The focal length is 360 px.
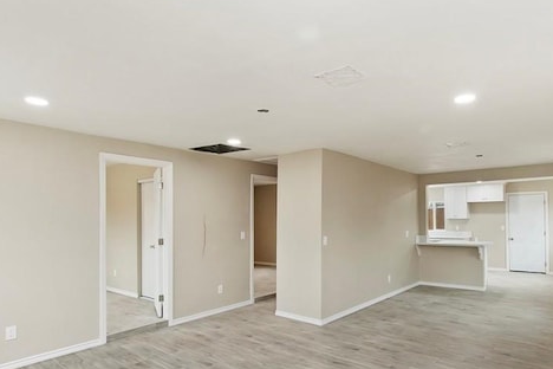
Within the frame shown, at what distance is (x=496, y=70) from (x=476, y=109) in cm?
89

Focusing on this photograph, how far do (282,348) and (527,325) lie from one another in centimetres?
324

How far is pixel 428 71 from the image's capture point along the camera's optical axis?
2.28m

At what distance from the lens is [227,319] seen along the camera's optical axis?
16.6ft

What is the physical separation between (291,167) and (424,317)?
2873 mm

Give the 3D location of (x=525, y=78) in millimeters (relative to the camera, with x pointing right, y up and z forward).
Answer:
(1666, 707, 2325)

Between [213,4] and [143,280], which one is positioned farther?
[143,280]

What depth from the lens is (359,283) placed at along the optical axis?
5468mm

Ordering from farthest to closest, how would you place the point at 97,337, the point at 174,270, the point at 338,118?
the point at 174,270, the point at 97,337, the point at 338,118

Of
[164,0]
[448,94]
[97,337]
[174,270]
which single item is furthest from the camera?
[174,270]

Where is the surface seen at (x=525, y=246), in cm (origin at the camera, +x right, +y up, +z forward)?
(621, -154, 840)

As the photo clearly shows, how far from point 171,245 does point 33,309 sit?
161 cm

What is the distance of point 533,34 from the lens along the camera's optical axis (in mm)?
1764

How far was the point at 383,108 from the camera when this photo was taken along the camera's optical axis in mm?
3091

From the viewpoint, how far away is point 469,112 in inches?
124

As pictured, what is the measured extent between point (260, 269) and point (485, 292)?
5.67 m

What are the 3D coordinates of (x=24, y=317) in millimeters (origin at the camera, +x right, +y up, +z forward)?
(-2440, -1310, 3754)

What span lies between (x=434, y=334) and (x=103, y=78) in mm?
4273

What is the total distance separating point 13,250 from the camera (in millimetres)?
3734

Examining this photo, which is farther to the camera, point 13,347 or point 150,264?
point 150,264

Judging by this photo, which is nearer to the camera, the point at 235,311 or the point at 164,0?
the point at 164,0

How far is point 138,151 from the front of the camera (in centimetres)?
475

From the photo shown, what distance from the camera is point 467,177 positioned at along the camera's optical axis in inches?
271
